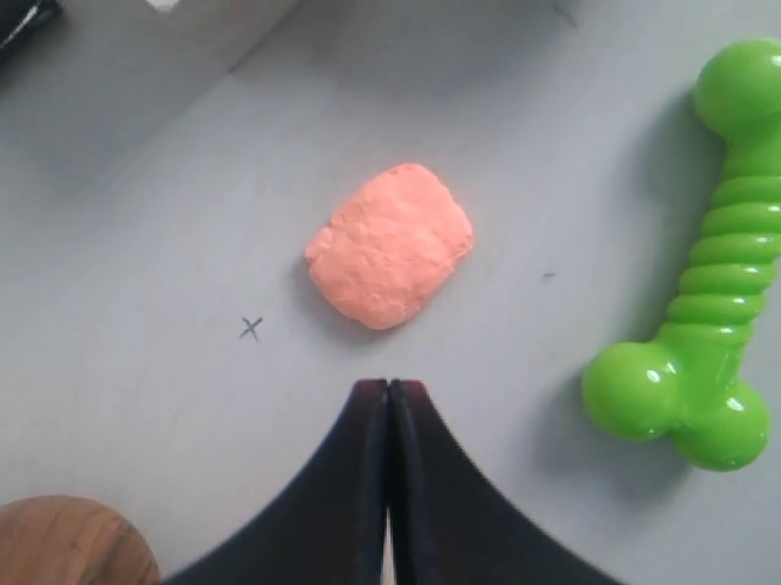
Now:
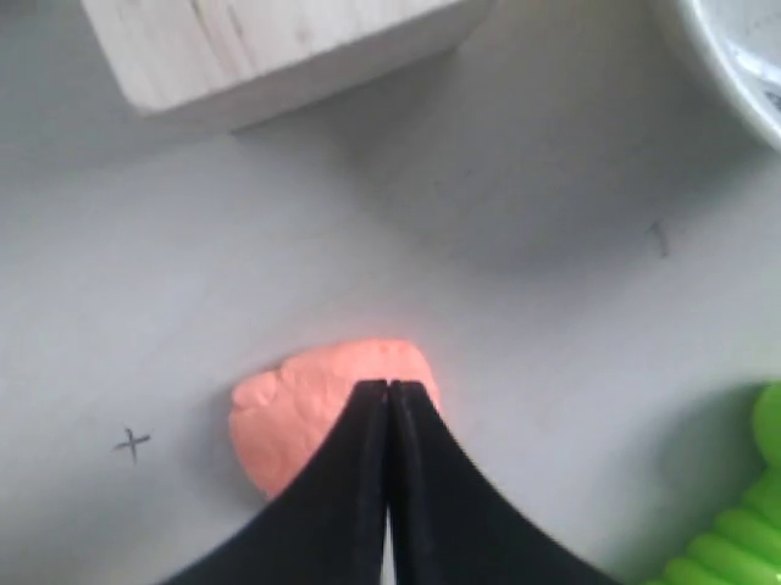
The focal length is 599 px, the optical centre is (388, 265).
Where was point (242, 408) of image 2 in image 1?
[315, 259]
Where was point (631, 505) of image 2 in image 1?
[641, 225]
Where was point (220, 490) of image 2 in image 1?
[327, 336]
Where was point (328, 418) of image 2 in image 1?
[374, 234]
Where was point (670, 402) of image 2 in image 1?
[632, 131]
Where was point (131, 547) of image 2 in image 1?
[281, 405]
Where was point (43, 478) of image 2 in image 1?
[200, 375]
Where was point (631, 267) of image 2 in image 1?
[552, 41]
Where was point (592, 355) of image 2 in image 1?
[554, 120]
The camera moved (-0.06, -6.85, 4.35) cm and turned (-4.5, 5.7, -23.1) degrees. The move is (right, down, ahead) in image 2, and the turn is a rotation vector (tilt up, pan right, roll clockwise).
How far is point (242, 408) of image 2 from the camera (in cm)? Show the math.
Match in image 1: (315, 259)
Lens distortion: small
Without the rotation = (315, 259) rotated by (4.5, -5.7, 23.1) degrees = (273, 172)
Shift in y = 172 - 408 = -236 px
Pixels from centre = 172 - 265 = -93 px
Depth = (focal length * move down - pixels from centre * move ahead) / shift = (599 * (-6.85) - (-93) * 4.35) / (-236) = (-4103.15 - (-404.55)) / (-236) = -3698.6 / (-236) = 15.7 cm
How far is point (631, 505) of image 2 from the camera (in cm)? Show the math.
Match in image 1: (641, 225)
Lens distortion: small
Without the rotation = (641, 225) rotated by (4.5, -5.7, 23.1) degrees = (580, 269)
Shift in y = 269 - 505 = -236 px
Pixels from centre = 269 - 265 = 4 px
Depth = (focal length * move down - pixels from centre * move ahead) / shift = (599 * (-6.85) - 4 * 4.35) / (-236) = (-4103.15 - 17.4) / (-236) = -4120.55 / (-236) = 17.5 cm
